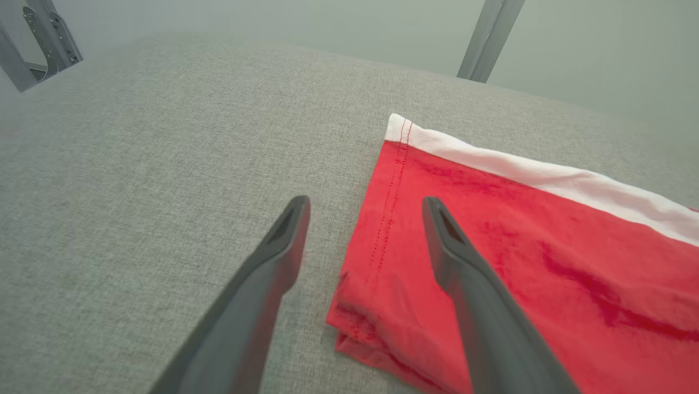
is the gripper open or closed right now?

the gripper is open, with a clear gap between its fingers.

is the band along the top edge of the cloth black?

no, it's white

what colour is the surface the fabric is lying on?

grey

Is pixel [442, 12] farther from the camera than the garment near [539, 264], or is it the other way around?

pixel [442, 12]

